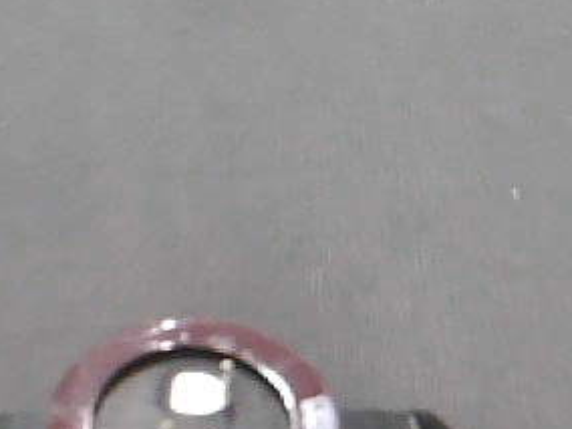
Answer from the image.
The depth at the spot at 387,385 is 38 cm.
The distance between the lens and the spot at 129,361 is 10 cm.
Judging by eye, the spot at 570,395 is 38 cm from the camera.
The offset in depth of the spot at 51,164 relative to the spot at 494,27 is -8 cm.
